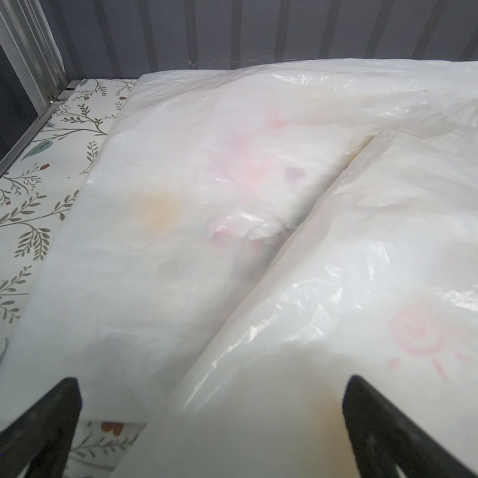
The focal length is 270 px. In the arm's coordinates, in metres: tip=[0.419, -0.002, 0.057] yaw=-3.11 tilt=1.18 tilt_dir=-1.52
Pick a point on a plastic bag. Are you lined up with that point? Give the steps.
Plastic bag: at (427, 286)
Where the gripper would land if it went straight down: (214, 411)
Gap right in the image ≈ 0.106 m
Gap up in the image ≈ 0.046 m
Image right, in the arm's axes = (cos(yaw), sin(yaw)) = (cos(-3.11), sin(-3.11)) = (-1.000, -0.032)
Image up, in the arm's axes = (-sin(yaw), cos(yaw)) = (0.032, -1.000)
Move = gap right × image right + gap up × image up = 0.106 × (-1.000, -0.032) + 0.046 × (0.032, -1.000) = (-0.105, -0.049) m
New position = tip + move = (0.419, -0.002) + (-0.105, -0.049) = (0.314, -0.051) m
Length of the move = √((-0.105)² + (-0.049)²) = 0.116 m
Lined up (within 0.02 m)? 0.116 ≥ 0.02, so no
